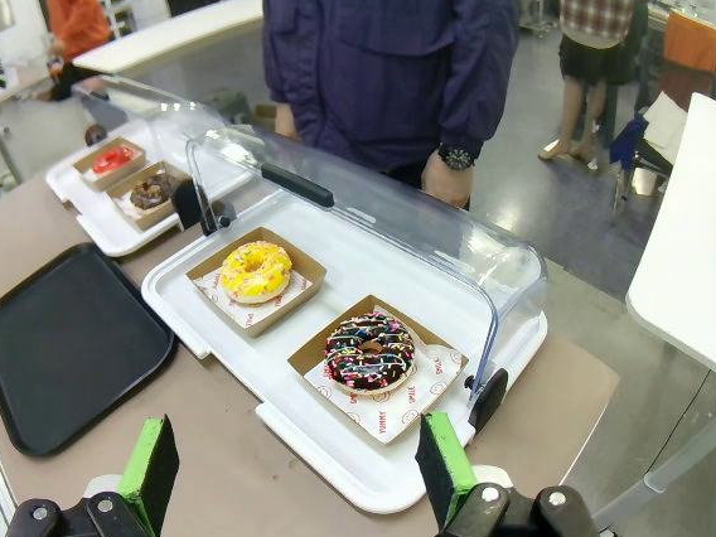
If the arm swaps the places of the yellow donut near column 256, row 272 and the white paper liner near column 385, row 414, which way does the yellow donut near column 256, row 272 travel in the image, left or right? right
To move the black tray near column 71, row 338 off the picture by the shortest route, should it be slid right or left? left
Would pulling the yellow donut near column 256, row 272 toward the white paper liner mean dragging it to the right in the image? yes
